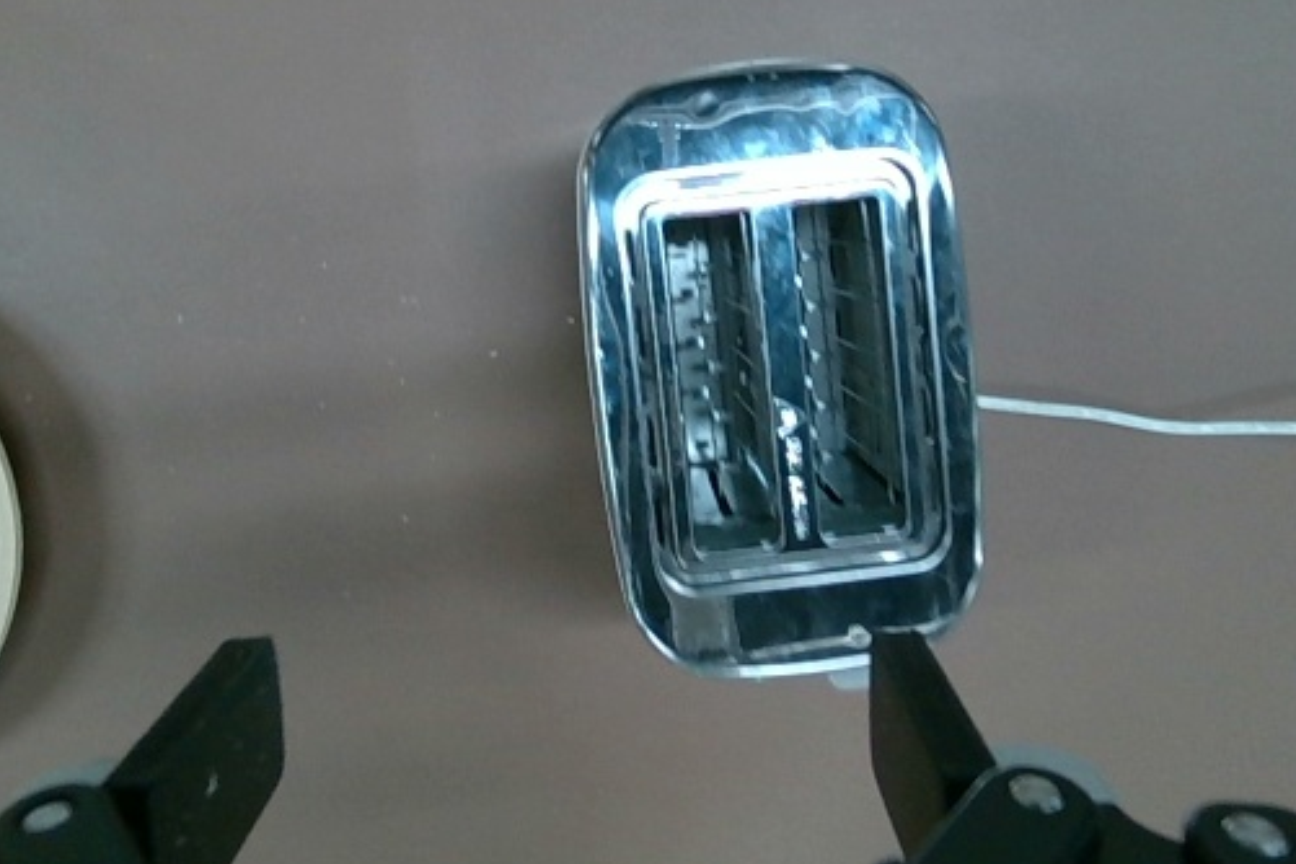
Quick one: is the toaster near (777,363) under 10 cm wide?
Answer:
no
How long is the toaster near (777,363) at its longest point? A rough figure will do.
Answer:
It's about 25 cm long.
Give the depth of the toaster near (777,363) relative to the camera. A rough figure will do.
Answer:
About 40 cm from the camera.
